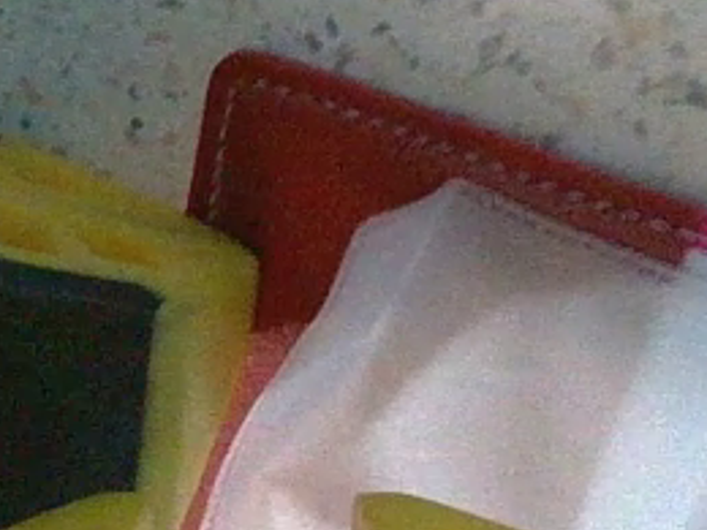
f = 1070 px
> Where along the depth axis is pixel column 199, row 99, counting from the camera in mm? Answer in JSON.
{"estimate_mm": 134}
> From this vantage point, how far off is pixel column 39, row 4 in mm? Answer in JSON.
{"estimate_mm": 136}
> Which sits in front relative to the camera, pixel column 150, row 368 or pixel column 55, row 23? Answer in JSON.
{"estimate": "pixel column 150, row 368"}
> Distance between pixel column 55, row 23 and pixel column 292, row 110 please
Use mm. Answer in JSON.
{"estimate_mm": 35}
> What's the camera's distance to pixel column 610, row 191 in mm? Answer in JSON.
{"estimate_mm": 123}
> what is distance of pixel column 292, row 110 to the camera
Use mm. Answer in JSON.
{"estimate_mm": 130}
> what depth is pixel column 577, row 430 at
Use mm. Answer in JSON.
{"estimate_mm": 132}
